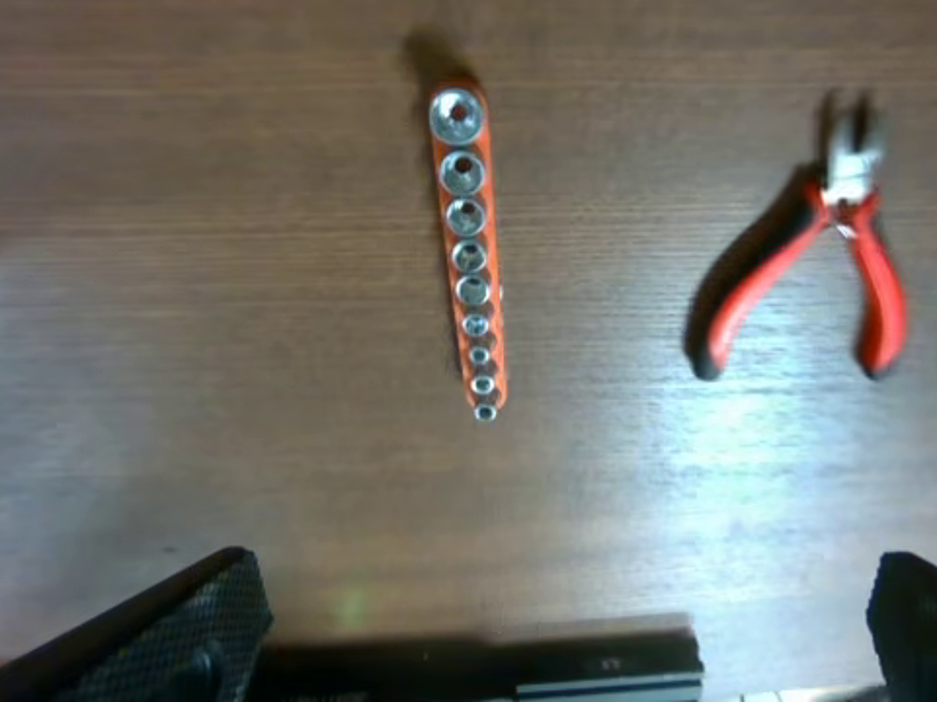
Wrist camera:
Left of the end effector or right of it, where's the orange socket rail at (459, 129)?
left

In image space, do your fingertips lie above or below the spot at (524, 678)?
above

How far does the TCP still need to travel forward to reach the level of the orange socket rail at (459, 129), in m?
~0.125 metres

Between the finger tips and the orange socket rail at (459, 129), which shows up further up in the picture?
the orange socket rail at (459, 129)

